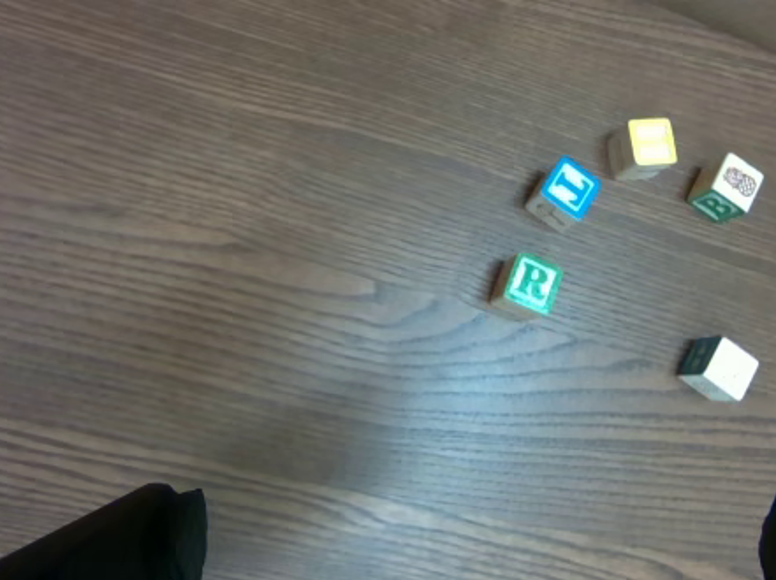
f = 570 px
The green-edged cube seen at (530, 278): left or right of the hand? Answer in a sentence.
From the hand's current position, the green-edged cube seen at (530, 278) is to the right.
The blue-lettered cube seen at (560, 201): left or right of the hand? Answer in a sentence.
From the hand's current position, the blue-lettered cube seen at (560, 201) is to the right.
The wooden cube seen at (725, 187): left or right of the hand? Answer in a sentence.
From the hand's current position, the wooden cube seen at (725, 187) is to the right.
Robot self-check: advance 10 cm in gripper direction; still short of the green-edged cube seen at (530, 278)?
Yes
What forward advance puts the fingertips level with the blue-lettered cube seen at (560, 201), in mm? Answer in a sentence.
Only counting the approach direction, the blue-lettered cube seen at (560, 201) is forward of the fingertip plane by 269 mm.
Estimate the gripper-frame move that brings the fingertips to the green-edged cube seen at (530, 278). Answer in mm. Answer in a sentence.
Go 42 mm to the right, 54 mm down and 239 mm forward.
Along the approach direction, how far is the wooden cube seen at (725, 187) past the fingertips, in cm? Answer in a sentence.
In the pointing direction, the distance still to close between the jaws and the wooden cube seen at (725, 187) is 30.0 cm.
